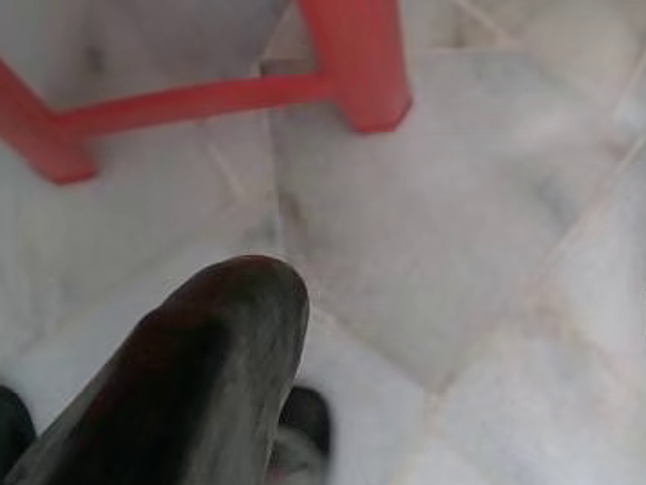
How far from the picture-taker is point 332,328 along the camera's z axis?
0.66m

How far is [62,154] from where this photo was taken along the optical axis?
0.60 metres

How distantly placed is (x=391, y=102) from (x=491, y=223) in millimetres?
150

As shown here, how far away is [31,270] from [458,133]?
0.40m

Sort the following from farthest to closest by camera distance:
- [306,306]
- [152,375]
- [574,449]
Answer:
1. [574,449]
2. [306,306]
3. [152,375]

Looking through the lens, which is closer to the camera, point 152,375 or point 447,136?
point 152,375

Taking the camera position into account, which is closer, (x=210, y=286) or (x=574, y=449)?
(x=210, y=286)

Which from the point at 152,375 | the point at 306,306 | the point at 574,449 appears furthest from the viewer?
the point at 574,449

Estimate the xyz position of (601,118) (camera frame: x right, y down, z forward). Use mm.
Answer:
(266, -119, 663)

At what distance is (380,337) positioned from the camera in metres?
0.66

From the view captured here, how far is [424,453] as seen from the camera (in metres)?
0.65

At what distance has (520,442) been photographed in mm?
645

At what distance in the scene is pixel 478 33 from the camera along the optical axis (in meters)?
0.68

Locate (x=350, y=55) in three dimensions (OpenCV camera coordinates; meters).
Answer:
(0.019, -0.129, 0.500)

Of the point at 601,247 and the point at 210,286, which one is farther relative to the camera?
the point at 601,247

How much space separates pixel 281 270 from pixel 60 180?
0.60 m

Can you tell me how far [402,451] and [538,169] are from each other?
289 millimetres

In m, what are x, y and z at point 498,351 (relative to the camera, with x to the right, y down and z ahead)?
(0.161, 0.101, 0.651)

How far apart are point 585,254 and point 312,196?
260 millimetres

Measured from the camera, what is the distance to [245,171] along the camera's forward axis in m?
0.67

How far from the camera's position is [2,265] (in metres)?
0.68

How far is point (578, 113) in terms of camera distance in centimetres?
66.5

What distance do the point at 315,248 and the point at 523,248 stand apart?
0.631 ft
